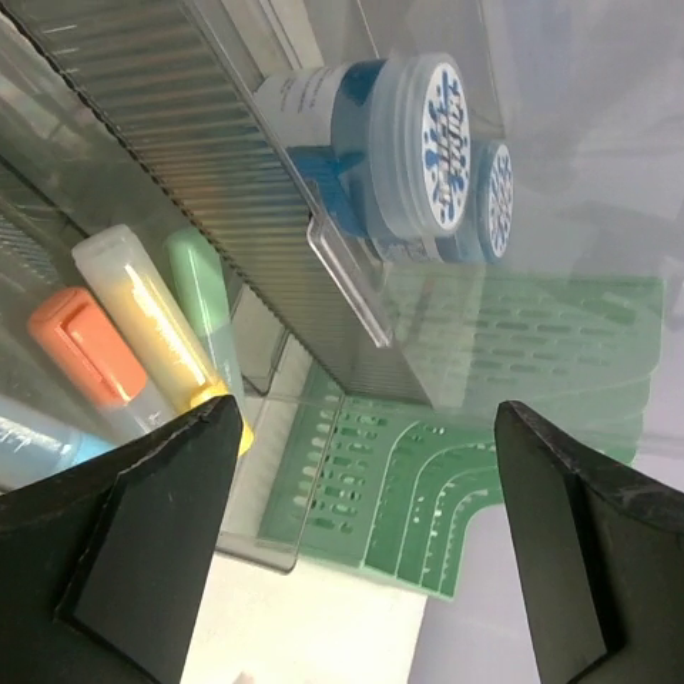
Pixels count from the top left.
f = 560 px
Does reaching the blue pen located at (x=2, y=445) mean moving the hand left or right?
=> Left
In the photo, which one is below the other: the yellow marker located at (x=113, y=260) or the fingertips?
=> The fingertips
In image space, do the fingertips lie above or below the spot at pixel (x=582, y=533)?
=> Above
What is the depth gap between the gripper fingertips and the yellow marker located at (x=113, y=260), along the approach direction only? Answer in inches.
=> 2.9in
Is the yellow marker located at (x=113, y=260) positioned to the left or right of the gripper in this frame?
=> Left
